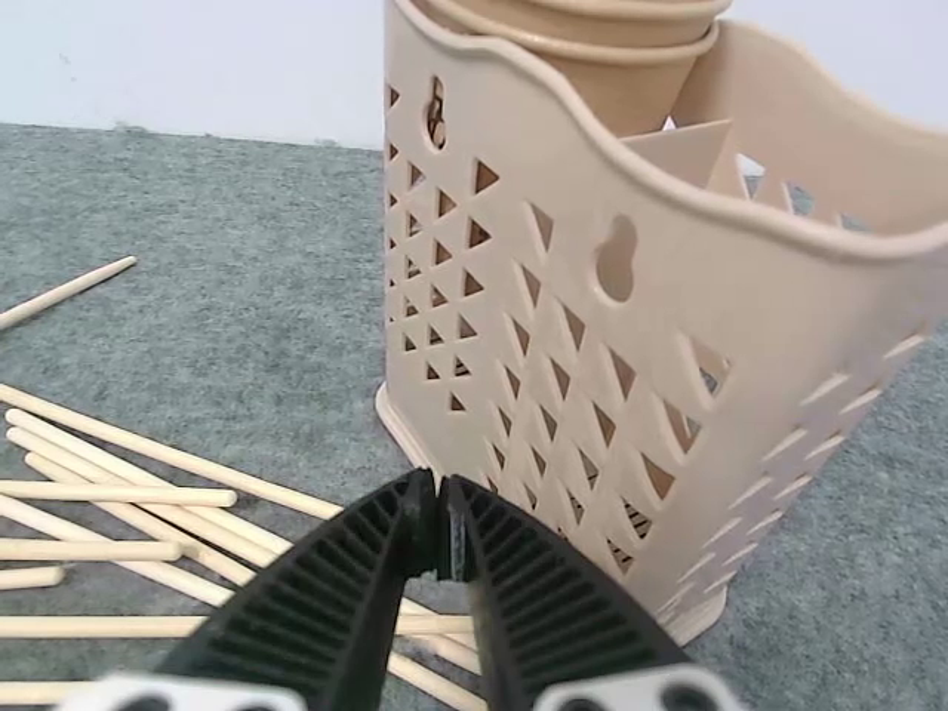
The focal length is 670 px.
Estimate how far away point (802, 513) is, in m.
0.253
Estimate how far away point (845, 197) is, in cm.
15.5
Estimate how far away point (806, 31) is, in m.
0.410
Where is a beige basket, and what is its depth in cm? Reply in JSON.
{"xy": [637, 347], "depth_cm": 12.7}
